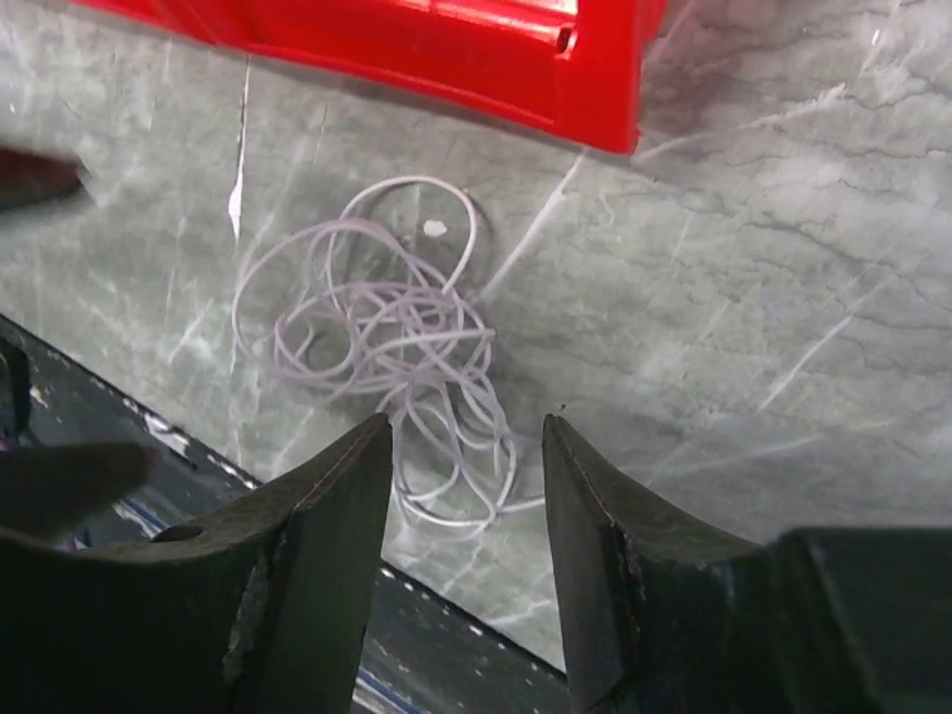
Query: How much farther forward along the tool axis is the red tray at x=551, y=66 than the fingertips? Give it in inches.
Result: roughly 1.2 inches
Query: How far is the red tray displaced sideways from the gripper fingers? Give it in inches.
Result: right 0.7 inches
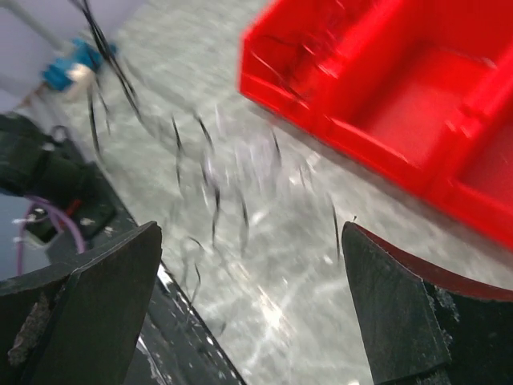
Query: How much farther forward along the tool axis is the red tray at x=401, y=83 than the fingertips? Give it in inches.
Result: roughly 9.0 inches
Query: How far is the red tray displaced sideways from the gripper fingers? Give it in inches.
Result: right 6.1 inches
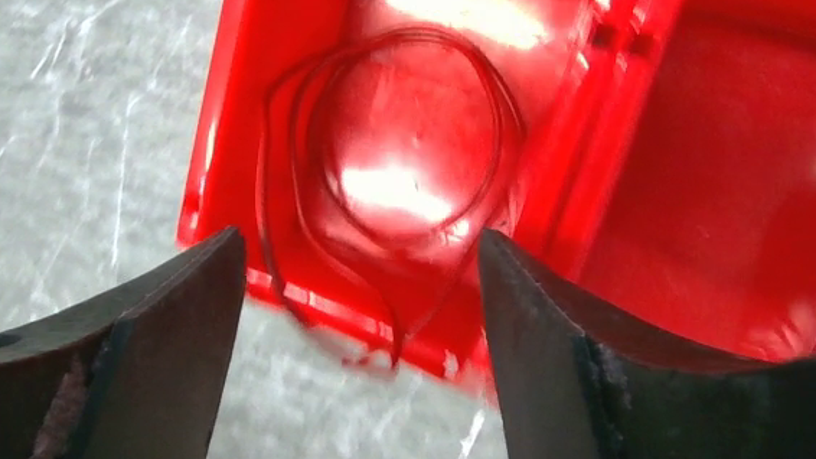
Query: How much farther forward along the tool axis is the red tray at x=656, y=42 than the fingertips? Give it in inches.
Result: roughly 1.6 inches
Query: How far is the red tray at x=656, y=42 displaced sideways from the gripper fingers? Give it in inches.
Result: right 3.0 inches
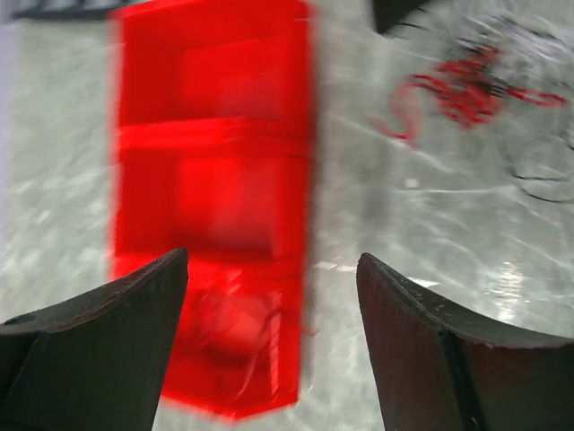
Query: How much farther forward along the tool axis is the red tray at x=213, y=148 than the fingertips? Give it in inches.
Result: roughly 6.7 inches
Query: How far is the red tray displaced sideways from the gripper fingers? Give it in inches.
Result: left 2.4 inches
